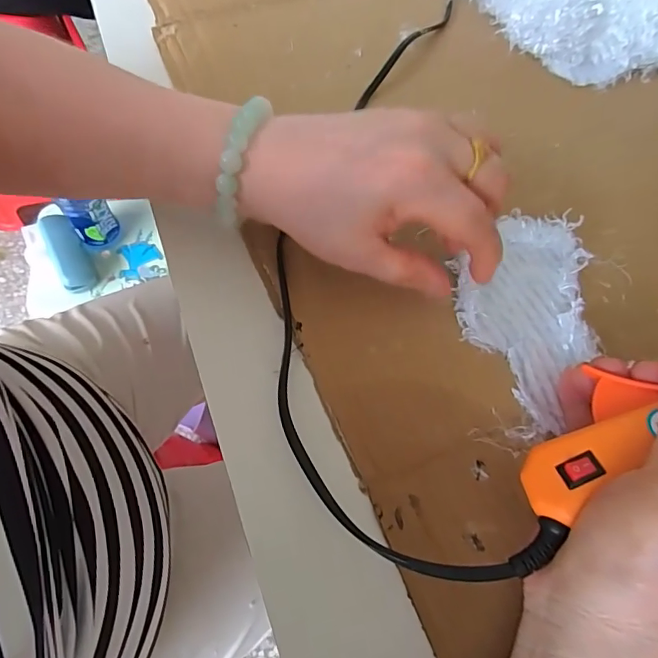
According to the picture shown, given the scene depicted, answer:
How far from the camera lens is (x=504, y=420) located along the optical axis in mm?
237

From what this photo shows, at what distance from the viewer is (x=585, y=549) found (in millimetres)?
164

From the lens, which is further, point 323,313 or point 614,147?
point 614,147

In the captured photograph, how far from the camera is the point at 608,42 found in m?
0.346

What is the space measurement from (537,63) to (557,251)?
6.81 inches

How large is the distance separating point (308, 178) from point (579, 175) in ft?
0.733

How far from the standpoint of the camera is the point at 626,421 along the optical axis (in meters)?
0.187

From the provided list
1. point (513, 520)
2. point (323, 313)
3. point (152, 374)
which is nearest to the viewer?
point (513, 520)

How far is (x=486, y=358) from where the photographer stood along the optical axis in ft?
0.809

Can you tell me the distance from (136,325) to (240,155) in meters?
0.329

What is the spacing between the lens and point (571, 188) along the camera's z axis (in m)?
0.315

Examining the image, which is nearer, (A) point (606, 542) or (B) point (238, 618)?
(A) point (606, 542)

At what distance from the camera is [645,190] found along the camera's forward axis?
31.9 centimetres

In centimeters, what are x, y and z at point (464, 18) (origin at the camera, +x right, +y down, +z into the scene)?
(10.6, -24.4, 36.6)

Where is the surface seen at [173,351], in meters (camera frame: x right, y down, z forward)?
(-0.173, 0.026, 0.519)

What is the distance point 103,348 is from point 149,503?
22.0 cm

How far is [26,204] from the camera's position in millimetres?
1089

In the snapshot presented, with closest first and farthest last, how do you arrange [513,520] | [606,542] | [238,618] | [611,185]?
[606,542], [513,520], [611,185], [238,618]

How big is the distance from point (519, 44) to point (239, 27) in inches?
8.22

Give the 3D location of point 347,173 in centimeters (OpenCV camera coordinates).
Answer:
(0.8, -6.4, 19.2)

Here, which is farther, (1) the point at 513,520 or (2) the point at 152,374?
(2) the point at 152,374

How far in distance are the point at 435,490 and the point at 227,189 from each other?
0.556 feet

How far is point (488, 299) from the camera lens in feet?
0.843
